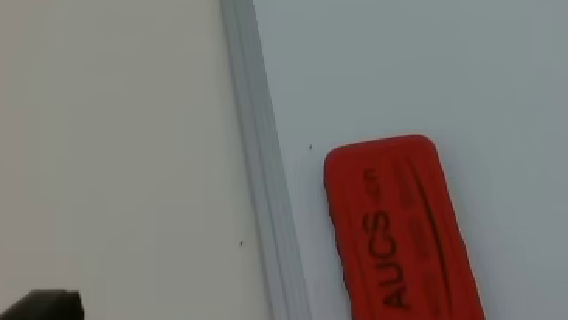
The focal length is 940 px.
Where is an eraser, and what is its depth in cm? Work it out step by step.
Location: (418, 313)
Endpoints: (342, 264), (461, 237)
Size in the image = √((461 − 342)² + (264 − 237)²) = 122 px
Actual size ≈ 5.7 cm
Distance = focal length × actual size ÷ size in the image = 940 × 5.7 ÷ 122 = 43.9 cm
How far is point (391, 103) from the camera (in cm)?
50.0
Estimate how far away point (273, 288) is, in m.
0.443
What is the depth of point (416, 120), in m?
0.495
